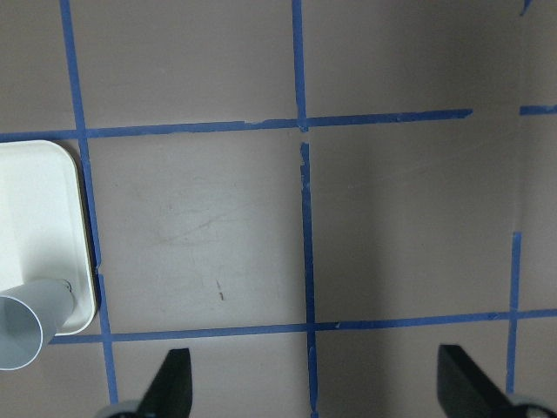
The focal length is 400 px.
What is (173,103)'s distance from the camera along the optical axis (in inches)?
17.11

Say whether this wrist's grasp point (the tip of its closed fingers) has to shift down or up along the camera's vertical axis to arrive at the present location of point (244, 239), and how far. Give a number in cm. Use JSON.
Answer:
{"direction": "up", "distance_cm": 2.5}

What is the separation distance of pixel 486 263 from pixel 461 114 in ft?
0.57

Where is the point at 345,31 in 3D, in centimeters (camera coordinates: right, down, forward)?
(6.9, -18.9, 42.6)

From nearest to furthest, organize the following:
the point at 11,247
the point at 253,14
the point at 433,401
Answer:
the point at 253,14
the point at 11,247
the point at 433,401

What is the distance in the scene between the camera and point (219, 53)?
1.401ft

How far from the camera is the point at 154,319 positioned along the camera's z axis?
0.47 metres

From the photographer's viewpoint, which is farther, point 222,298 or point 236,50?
point 222,298

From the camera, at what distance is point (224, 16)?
421 millimetres

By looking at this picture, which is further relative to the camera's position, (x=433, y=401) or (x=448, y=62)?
(x=433, y=401)

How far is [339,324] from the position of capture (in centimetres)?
48.0

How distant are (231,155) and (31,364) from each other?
13.67 inches

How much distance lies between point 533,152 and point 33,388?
64.8 cm

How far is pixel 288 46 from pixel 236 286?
27.2cm

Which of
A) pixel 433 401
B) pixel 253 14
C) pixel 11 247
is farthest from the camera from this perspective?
pixel 433 401

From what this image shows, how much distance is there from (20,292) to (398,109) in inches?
17.10

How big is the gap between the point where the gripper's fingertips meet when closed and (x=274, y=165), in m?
0.31

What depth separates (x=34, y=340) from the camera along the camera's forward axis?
16.61 inches

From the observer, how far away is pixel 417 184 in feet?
1.49

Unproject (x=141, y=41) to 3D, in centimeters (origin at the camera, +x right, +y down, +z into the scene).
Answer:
(-14.7, -17.8, 42.4)

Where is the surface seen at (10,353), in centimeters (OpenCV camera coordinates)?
(-26.9, 14.2, 39.9)

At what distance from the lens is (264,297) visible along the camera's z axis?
47.3 cm

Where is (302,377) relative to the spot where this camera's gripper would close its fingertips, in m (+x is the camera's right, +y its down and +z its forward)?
(0.014, 0.145, 0.330)

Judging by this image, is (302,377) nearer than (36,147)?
No

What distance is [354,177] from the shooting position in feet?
1.48

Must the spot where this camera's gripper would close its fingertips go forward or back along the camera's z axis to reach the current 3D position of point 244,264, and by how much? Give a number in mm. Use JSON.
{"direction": "forward", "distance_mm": 305}

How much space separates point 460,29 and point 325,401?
1.491 feet
